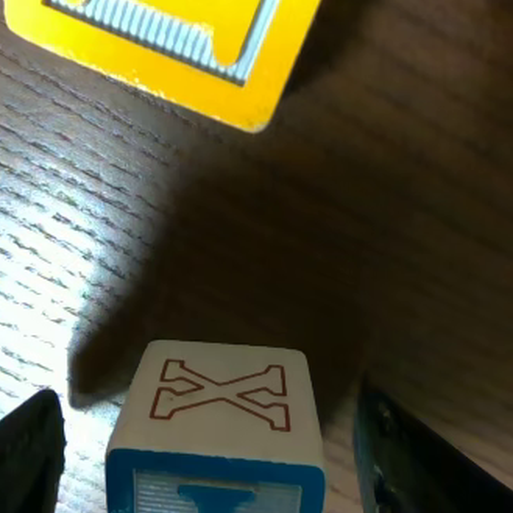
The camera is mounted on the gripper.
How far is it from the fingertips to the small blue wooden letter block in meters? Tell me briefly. Right now, the small blue wooden letter block is 0.027m from the gripper tips.
